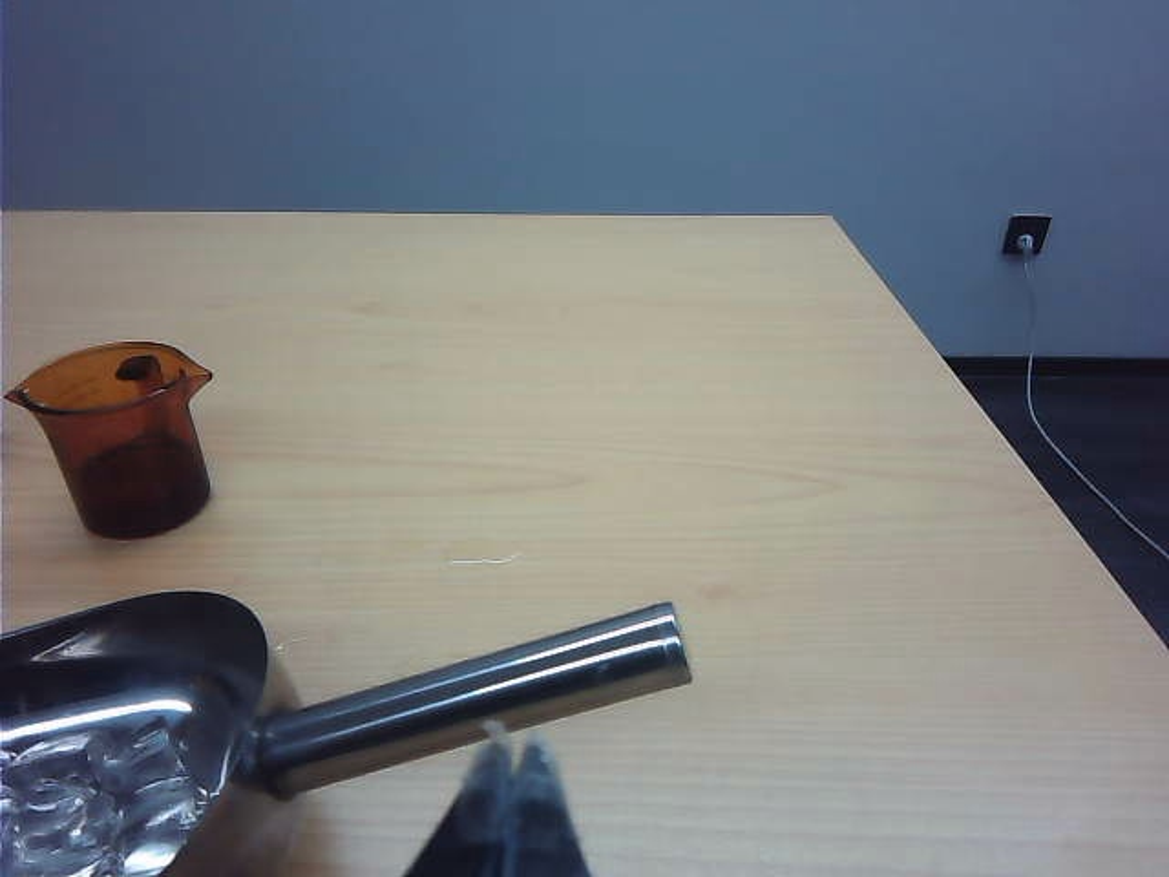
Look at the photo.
- the handle located at (x=627, y=656) maximum length: 99mm
- width (the handle located at (x=627, y=656)): 17mm
- viewer distance to the handle located at (x=627, y=656): 181mm
